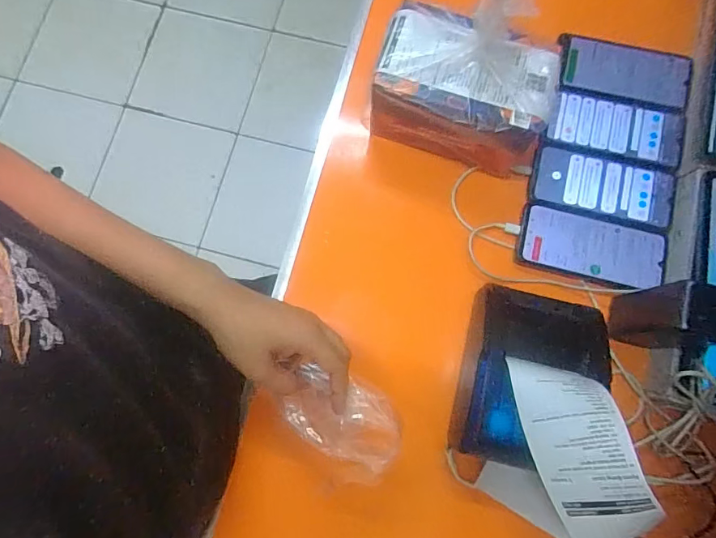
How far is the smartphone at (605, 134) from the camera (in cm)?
53.6
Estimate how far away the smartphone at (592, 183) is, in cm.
52.9
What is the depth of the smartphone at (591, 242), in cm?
51.4
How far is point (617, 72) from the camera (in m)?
0.538
